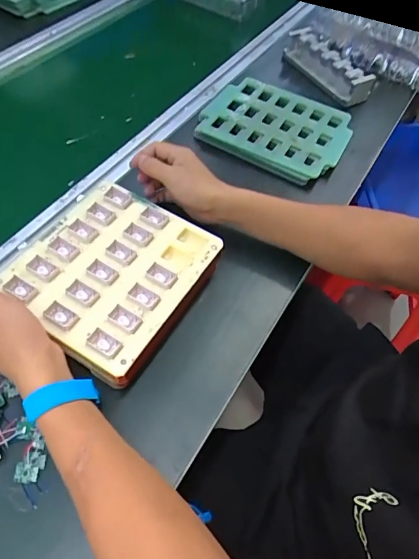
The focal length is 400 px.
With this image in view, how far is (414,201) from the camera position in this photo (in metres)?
0.953

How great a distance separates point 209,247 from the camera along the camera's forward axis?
0.468 m

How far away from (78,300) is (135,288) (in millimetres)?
59

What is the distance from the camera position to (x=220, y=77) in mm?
738

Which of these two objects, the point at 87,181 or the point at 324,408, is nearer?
the point at 324,408

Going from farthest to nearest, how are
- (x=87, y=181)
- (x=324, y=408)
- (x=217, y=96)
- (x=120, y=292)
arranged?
(x=217, y=96) → (x=87, y=181) → (x=324, y=408) → (x=120, y=292)

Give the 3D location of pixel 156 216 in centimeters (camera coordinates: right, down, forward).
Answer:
(-6.4, -7.6, 48.6)

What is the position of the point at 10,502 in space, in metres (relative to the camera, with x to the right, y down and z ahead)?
(-0.176, 0.197, 0.357)

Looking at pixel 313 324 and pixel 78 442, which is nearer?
pixel 78 442

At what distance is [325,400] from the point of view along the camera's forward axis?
0.490m

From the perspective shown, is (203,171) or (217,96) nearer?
(203,171)

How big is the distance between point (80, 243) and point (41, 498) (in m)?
0.255

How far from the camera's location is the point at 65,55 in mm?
826

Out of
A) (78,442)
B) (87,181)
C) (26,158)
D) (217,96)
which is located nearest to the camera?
(78,442)

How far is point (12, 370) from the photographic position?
33.7 cm

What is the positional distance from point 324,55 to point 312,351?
0.537 metres

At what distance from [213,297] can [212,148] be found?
248 millimetres

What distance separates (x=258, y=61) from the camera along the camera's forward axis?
0.791 m

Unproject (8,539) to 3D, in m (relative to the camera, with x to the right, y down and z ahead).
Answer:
(-0.172, 0.223, 0.345)

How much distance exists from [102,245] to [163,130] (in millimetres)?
286

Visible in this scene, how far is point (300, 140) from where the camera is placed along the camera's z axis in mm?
639

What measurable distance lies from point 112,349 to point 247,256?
8.42 inches

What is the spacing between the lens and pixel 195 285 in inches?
17.69
